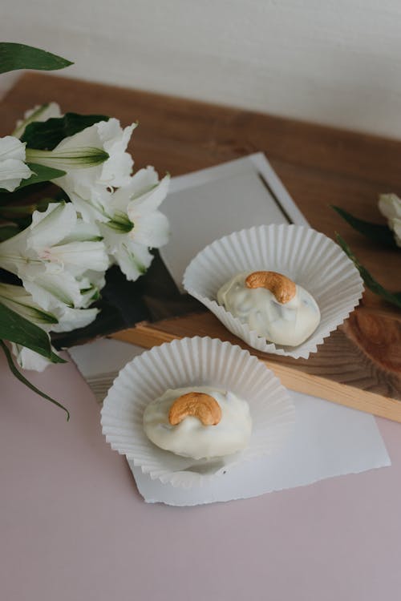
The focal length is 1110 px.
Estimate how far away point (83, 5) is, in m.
0.706
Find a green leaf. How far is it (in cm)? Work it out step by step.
Pixel: (58, 129)
Opposite edges: (21, 140), (108, 117)
Span in pixels = sqrt((108 - 21)^2 + (140 - 117)^2) = 90 px
Actual span ≈ 4.8 cm
Distance = focal length * actual span / span in pixels = 1110 * 4.8 / 90 = 59.2 cm
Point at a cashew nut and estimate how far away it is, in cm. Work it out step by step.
Pixel: (273, 284)
Opposite edges: (249, 275), (295, 292)
Span in pixels = sqrt((295 - 249)^2 + (292 - 275)^2) = 49 px
Actual span ≈ 2.5 cm
Distance = focal length * actual span / span in pixels = 1110 * 2.5 / 49 = 56.6 cm
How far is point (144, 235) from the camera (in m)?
0.595
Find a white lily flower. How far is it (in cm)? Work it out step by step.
Pixel: (136, 223)
Opposite edges: (126, 276), (149, 167)
Span in pixels = sqrt((149 - 126)^2 + (276 - 167)^2) = 111 px
Actual span ≈ 6.0 cm
Distance = focal length * actual span / span in pixels = 1110 * 6.0 / 111 = 60.0 cm
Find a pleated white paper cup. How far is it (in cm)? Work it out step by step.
Pixel: (194, 373)
Opposite edges: (103, 415), (289, 396)
Span in pixels = sqrt((289 - 103)^2 + (415 - 396)^2) = 187 px
Actual span ≈ 9.3 cm
Distance = focal length * actual span / span in pixels = 1110 * 9.3 / 187 = 55.2 cm
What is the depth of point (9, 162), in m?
0.519
